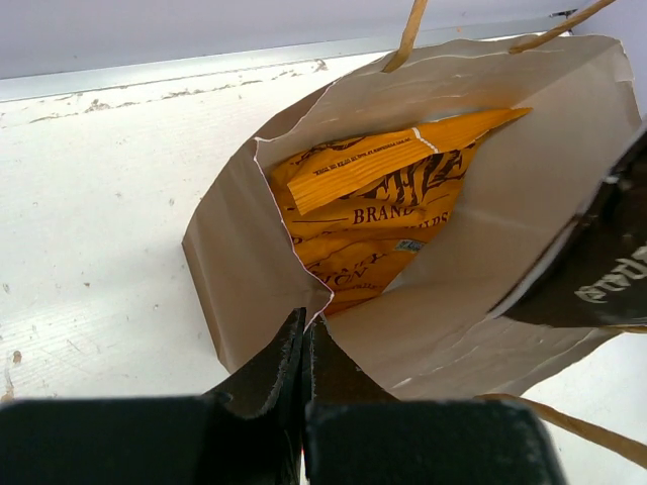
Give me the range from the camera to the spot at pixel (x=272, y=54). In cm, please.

Seen from the camera, the spot at pixel (x=272, y=54) lies at a depth of 41.9 centimetres.

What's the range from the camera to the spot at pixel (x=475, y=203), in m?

The spot at pixel (x=475, y=203) appears at a camera distance of 0.256 metres.

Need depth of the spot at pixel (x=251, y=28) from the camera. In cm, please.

The range from the camera to the spot at pixel (x=251, y=28) is 39.0 centimetres.

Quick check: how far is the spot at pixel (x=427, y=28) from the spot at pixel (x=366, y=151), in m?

Taking depth into account, the spot at pixel (x=427, y=28) and the spot at pixel (x=366, y=151) are 0.424 metres apart.

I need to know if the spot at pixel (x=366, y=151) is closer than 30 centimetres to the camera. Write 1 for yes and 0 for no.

1

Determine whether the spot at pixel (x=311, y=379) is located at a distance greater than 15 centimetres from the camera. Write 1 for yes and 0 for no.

0

